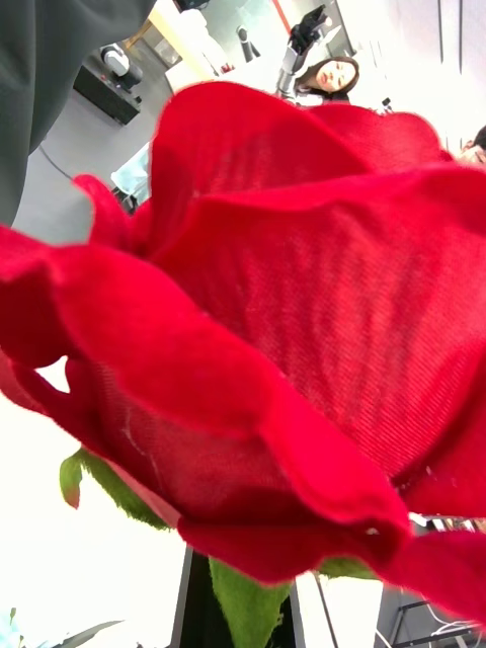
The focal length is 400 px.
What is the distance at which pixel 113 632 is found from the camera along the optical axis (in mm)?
387

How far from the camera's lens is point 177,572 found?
0.49 metres

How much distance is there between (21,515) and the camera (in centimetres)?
37.2

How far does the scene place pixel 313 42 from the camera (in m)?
1.85

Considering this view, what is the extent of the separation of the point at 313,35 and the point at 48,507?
7.095 feet

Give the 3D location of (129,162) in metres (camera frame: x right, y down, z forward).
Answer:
(-0.680, -0.985, 2.403)

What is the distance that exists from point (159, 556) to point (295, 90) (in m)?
2.31

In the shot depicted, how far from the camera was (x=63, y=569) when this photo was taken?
37.8cm

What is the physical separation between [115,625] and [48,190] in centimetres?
204.0

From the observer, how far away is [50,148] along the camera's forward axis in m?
2.18

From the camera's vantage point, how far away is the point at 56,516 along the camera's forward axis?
39.9 centimetres

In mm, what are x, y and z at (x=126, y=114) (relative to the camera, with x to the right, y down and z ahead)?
(-923, -1686, 3167)

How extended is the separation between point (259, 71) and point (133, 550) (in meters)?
2.38

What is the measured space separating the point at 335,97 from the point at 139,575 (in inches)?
94.19

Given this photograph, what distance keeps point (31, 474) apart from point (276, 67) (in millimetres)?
2328

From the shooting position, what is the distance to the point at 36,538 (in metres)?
0.37

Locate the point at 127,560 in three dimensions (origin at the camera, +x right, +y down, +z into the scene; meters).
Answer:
(-0.127, 0.264, 0.439)

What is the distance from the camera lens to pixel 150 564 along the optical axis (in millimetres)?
461
